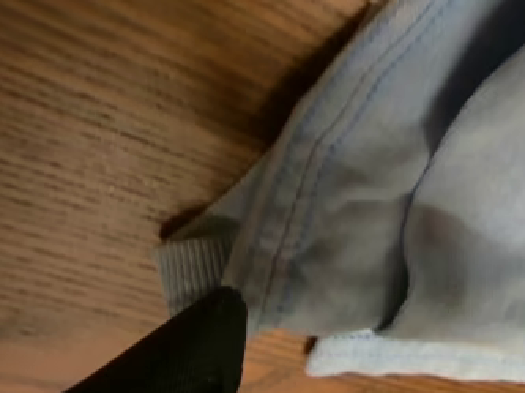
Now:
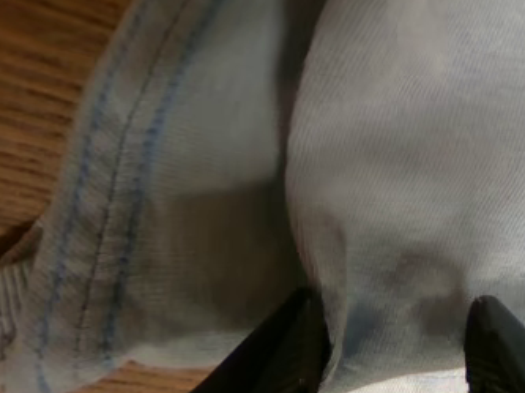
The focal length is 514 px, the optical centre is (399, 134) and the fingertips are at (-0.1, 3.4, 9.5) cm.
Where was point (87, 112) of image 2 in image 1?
[293, 128]
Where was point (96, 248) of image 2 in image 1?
[284, 232]
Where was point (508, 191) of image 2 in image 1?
out of view
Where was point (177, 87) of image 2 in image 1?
[359, 117]
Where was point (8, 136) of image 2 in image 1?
[203, 138]
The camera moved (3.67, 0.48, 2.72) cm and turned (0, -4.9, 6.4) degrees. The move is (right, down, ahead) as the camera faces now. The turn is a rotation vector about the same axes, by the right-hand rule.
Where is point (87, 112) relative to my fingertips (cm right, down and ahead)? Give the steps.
In image 1: (293, 128)
Lens distortion: small
With the camera's turn undone = (293, 128) rotated by (0, 4.9, -6.4) degrees = (338, 137)
Disparity in x = 338 - 87 = 251 px
Pixels from centre = 338 - 399 = -61 px
Depth = (focal length * move right - pixels from centre * move ahead) / disparity = (514 * 3.67 - (-61) * 2.72) / 251 = (1886.38 - (-165.92)) / 251 = 2052.3 / 251 = 8.2 cm
Right of the camera = (x - centre x) * depth / focal length = (87 - 399) * 8.2 / 514 = -5.0 cm
Down from the camera = (y - centre y) * depth / focal length = (112 - 134) * 8.2 / 514 = -0.4 cm
Offset = (right, down, depth) - fingertips = (-5.0, -0.4, 8.2) - (-0.1, 3.4, 9.5) = (-4.9, -3.8, -1.3) cm
Between the fingers? no
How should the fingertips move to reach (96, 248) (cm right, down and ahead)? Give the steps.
In image 1: (284, 232)
Lens distortion: small
With the camera's turn undone = (284, 232) rotated by (0, 4.9, -6.4) degrees = (341, 240)
Disparity in x = 341 - 96 = 245 px
Pixels from centre = 341 - 399 = -58 px
Depth = (focal length * move right - pixels from centre * move ahead) / disparity = (514 * 3.67 - (-58) * 2.72) / 245 = (1886.38 - (-157.76)) / 245 = 2044.14 / 245 = 8.3 cm
Right of the camera = (x - centre x) * depth / focal length = (96 - 399) * 8.3 / 514 = -4.9 cm
Down from the camera = (y - centre y) * depth / focal length = (248 - 134) * 8.3 / 514 = 1.8 cm
Offset = (right, down, depth) - fingertips = (-4.9, 1.8, 8.3) - (-0.1, 3.4, 9.5) = (-4.8, -1.6, -1.2) cm
Between the fingers? maybe
